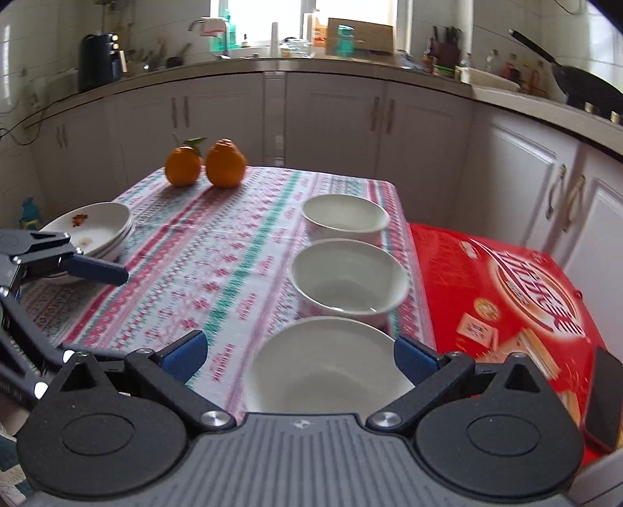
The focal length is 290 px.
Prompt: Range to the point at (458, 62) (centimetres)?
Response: about 104.1 centimetres

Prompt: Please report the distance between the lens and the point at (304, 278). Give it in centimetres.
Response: about 28.4 centimetres

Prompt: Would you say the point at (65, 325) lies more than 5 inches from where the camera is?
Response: yep

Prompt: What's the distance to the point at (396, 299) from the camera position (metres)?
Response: about 0.245 metres

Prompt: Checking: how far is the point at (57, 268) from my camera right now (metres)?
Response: about 0.159 metres

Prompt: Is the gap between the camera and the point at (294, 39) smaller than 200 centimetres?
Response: yep

